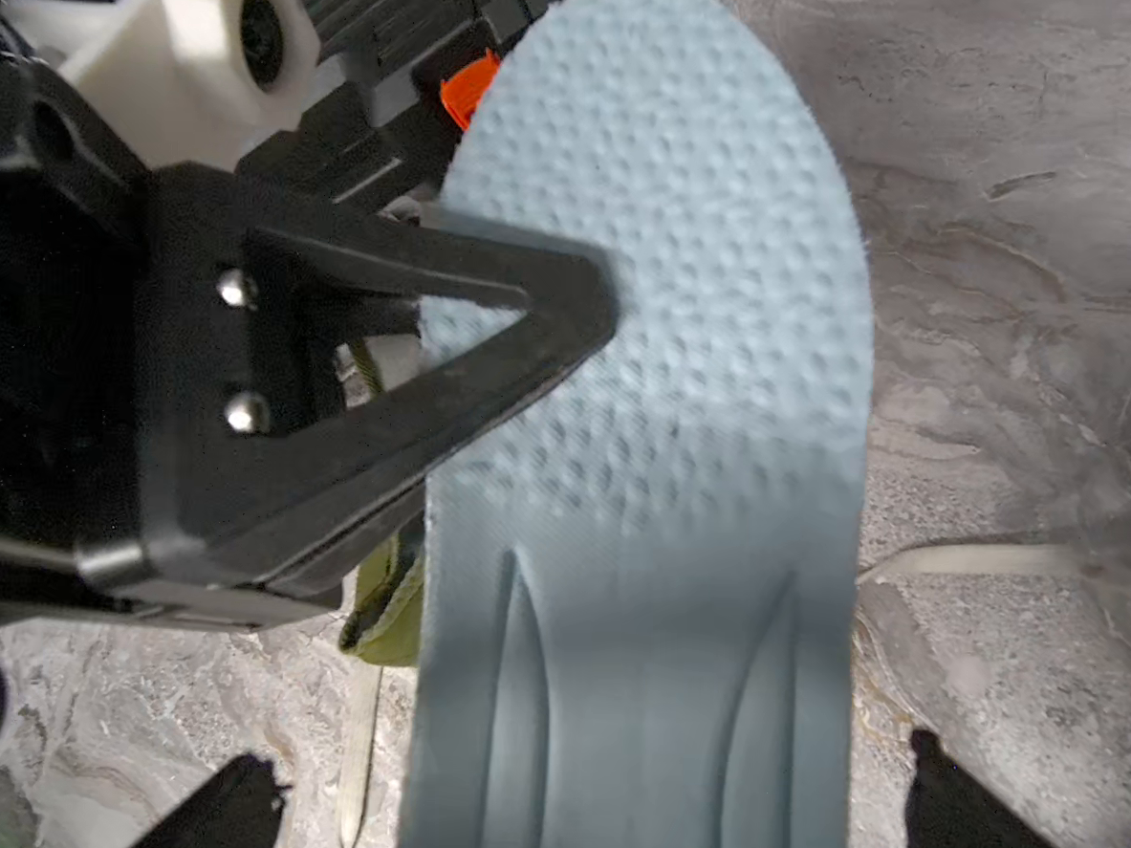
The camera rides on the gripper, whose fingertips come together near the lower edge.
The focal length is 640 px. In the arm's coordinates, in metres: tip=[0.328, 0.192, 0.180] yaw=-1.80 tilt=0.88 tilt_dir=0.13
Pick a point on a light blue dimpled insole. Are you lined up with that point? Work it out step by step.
Light blue dimpled insole: at (632, 673)
Where the gripper would land if lowered straight down: (774, 723)
Offset right in the picture ≈ 0.001 m
Offset up in the picture ≈ 0.017 m
Picture right, in the arm's axes = (cos(yaw), sin(yaw)) = (cos(-1.80), sin(-1.80)) = (-0.227, -0.974)
Picture up, in the arm's axes = (-sin(yaw), cos(yaw)) = (0.974, -0.227)
Move = offset right * picture right + offset up * picture up = 0.001 * (-0.227, -0.974) + 0.017 * (0.974, -0.227) = (0.016, -0.005) m
New position = tip + move = (0.328, 0.192) + (0.016, -0.005) = (0.344, 0.187) m
Distance to move = sqrt(0.016^2 + (-0.005)^2) = 0.017 m
Lined up (within 0.02 m)? 0.017 < 0.02, so yes
